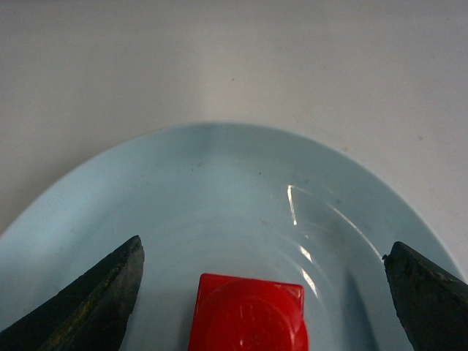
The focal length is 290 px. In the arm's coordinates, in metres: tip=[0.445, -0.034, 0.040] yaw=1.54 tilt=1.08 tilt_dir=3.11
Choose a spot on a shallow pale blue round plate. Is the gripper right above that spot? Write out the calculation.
Shallow pale blue round plate: at (243, 200)
Going straight down, the gripper lands at: (261, 266)
Error right in the picture ≈ -0.008 m
Error up in the picture ≈ 0.029 m
Picture right, in the arm's axes = (cos(yaw), sin(yaw)) = (cos(1.54), sin(1.54)) = (0.031, 1.000)
Picture up, in the arm's axes = (-sin(yaw), cos(yaw)) = (-1.000, 0.031)
Move = error right · picture right + error up · picture up = -0.008 · (0.031, 1.000) + 0.029 · (-1.000, 0.031) = (-0.029, -0.007) m
Target = tip + move = (0.445, -0.034) + (-0.029, -0.007) = (0.416, -0.041) m
Distance to move = √((-0.029)² + (-0.007)²) = 0.030 m
Lined up (within 0.02 m)? 0.030 ≥ 0.02, so no
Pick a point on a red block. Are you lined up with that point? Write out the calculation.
Red block: at (243, 314)
Going straight down, the gripper lands at: (261, 266)
Error right in the picture ≈ -0.008 m
Error up in the picture ≈ -0.024 m
Picture right, in the arm's axes = (cos(yaw), sin(yaw)) = (cos(1.54), sin(1.54)) = (0.031, 1.000)
Picture up, in the arm's axes = (-sin(yaw), cos(yaw)) = (-1.000, 0.031)
Move = error right · picture right + error up · picture up = -0.008 · (0.031, 1.000) + (-0.024) · (-1.000, 0.031) = (0.024, -0.009) m
Target = tip + move = (0.445, -0.034) + (0.024, -0.009) = (0.469, -0.043) m
Distance to move = √(0.024² + (-0.009)²) = 0.026 m
Lined up (within 0.02 m)? 0.026 ≥ 0.02, so no
